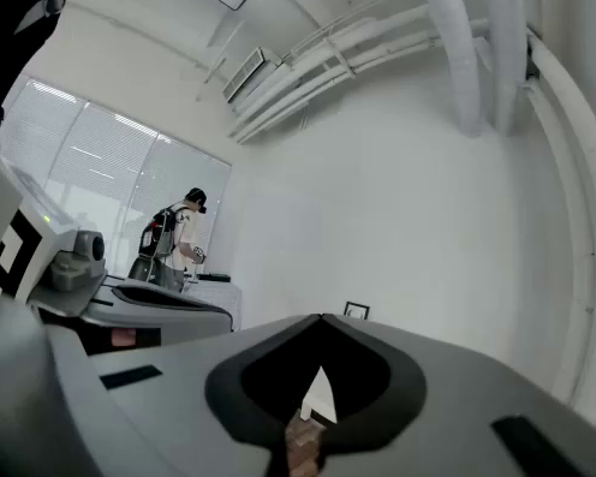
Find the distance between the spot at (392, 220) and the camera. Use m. 0.961 m
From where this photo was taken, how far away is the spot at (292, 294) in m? 1.427 m
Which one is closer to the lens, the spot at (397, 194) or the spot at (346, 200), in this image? the spot at (397, 194)
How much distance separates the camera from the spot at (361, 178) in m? 1.183 m
